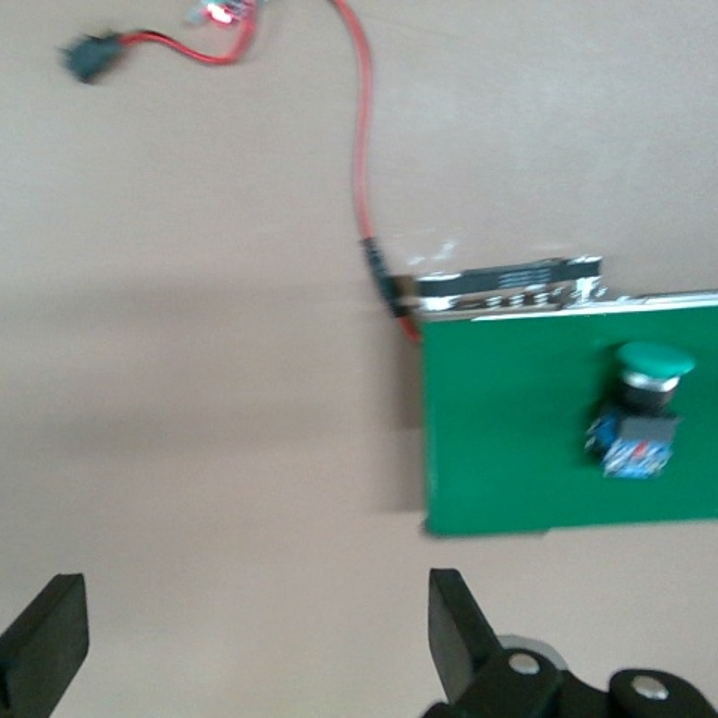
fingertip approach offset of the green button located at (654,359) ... 7.3 inches
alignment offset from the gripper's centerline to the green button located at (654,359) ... 8.8 inches to the right / 2.0 inches up
